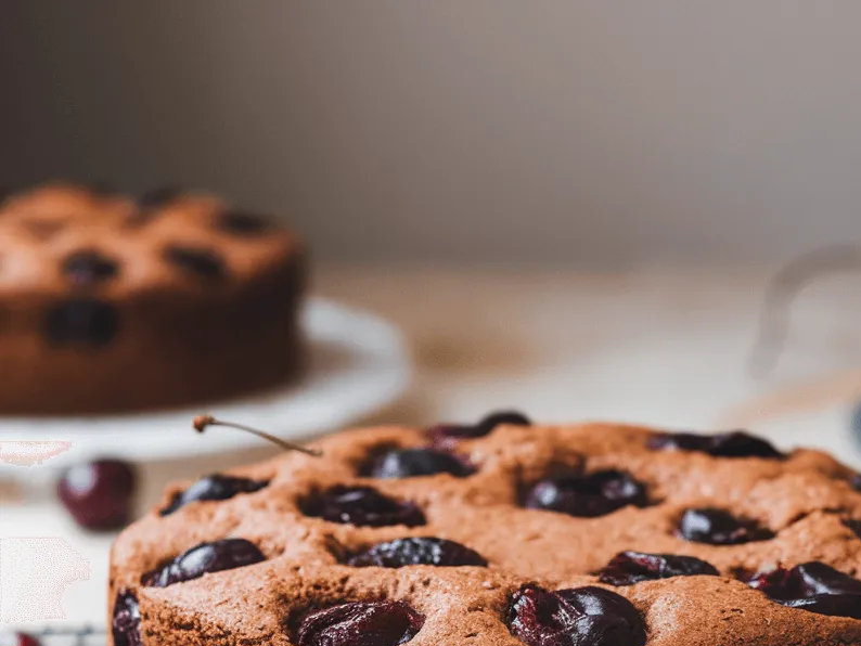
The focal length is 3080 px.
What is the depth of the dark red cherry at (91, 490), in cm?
93.7
